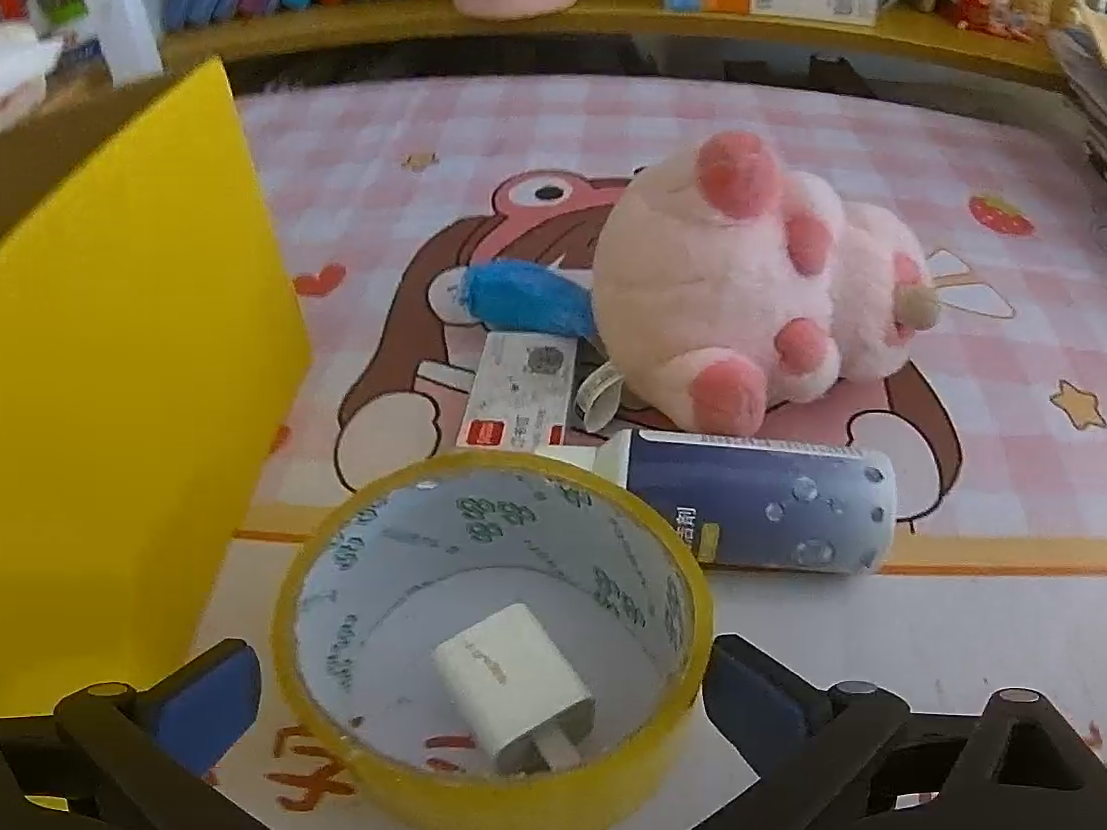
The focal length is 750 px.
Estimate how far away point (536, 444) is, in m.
0.209
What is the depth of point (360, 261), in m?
0.309
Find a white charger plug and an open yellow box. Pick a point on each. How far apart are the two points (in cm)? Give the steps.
White charger plug: pixel (516, 692), depth ≈ 15.0 cm
Open yellow box: pixel (12, 416), depth ≈ 12.6 cm
Offset across the image ≈ 11.5 cm
Depth offset = 15.0 − 12.6 = 2.4 cm
Total distance = √(offset across the image² + depth offset²) = √(11.5² + 2.4²) = 11.7 cm
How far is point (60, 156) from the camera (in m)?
0.206
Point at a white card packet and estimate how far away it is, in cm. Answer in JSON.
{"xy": [518, 392], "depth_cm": 22.5}
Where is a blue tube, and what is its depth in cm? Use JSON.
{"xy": [762, 511], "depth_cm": 17.1}
